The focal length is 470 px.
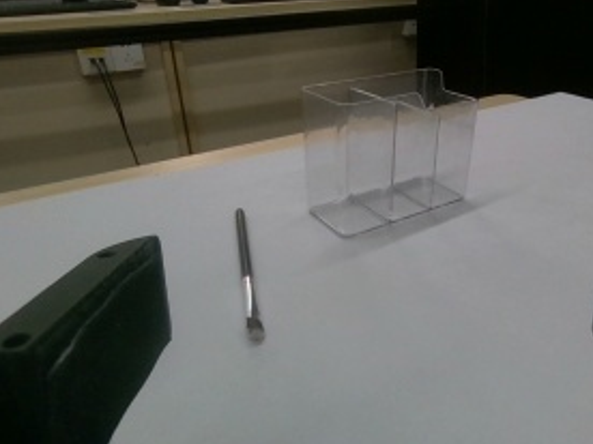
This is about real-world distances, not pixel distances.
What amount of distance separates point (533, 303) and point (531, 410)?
82 mm

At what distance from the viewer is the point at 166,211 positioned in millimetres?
403

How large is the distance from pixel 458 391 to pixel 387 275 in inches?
3.88

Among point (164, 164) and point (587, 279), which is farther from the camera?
point (164, 164)

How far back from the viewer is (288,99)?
1.721 m

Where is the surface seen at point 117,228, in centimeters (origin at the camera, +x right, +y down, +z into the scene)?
(-14.1, 0.5, 38.1)

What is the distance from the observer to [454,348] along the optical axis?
0.241m

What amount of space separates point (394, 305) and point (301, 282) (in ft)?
0.204

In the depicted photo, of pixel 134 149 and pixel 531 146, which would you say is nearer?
pixel 531 146

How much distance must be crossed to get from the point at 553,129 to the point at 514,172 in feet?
0.512

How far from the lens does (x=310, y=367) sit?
0.238 meters

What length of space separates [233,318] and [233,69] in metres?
1.432

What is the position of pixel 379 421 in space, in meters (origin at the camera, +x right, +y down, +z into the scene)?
(0.037, 0.090, 0.206)

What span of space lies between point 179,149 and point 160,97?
18.0cm

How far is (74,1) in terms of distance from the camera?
159.6 centimetres

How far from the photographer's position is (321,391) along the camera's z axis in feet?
0.735

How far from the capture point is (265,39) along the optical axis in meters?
1.589

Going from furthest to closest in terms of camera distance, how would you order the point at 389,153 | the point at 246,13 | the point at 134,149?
the point at 134,149, the point at 246,13, the point at 389,153

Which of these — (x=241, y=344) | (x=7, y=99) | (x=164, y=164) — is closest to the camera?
(x=241, y=344)

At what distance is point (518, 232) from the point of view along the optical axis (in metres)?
0.340

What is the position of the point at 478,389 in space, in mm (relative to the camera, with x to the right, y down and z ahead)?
(87, 81, 217)

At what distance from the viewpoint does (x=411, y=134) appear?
32.9 cm

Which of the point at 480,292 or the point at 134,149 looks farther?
the point at 134,149
